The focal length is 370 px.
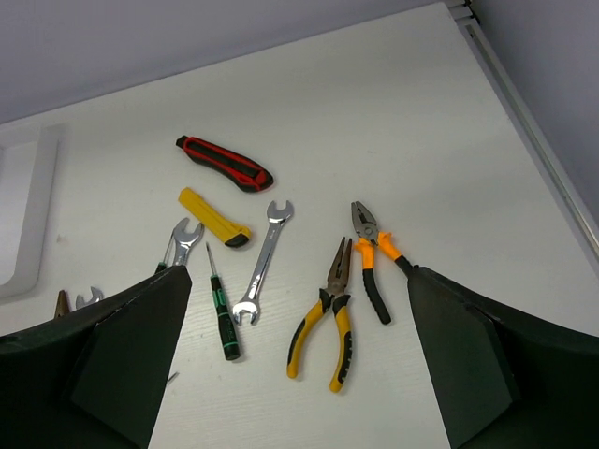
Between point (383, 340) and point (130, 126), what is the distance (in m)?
0.47

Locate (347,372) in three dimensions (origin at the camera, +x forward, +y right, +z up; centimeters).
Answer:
(36.5, 5.1, -14.9)

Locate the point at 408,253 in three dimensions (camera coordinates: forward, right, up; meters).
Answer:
(0.405, 0.123, -0.033)

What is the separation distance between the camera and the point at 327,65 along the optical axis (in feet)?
1.78

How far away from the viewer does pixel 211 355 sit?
15.65 inches

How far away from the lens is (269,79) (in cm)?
55.3

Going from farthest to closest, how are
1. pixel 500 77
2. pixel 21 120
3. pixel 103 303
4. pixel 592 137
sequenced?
pixel 21 120
pixel 500 77
pixel 592 137
pixel 103 303

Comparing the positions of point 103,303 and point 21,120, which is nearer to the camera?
point 103,303

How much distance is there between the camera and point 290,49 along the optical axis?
0.57 metres

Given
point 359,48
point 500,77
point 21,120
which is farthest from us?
point 21,120

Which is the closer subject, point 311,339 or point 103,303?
point 103,303

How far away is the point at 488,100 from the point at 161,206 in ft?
1.47

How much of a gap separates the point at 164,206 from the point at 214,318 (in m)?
0.17

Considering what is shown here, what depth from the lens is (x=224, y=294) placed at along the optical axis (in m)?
0.42

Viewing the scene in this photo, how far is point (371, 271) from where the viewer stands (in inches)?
15.42

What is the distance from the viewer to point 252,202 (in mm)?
468

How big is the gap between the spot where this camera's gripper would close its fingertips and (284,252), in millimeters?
283

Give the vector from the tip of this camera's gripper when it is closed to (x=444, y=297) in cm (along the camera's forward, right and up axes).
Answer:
(-3.8, 4.5, -0.2)

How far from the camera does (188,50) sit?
580 millimetres

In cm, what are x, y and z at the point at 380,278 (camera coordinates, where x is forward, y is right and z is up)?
(39.9, 9.1, -6.0)

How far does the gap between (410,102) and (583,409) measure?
0.48 m

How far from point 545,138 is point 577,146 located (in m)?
0.04

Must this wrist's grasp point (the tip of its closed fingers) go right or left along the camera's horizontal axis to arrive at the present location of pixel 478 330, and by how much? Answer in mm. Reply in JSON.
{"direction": "right", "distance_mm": 45}

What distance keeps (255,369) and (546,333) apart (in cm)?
34.5

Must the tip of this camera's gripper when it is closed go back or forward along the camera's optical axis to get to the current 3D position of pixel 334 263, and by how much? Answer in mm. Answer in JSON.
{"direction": "forward", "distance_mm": 258}

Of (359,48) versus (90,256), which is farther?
(359,48)

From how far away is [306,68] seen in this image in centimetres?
54.8
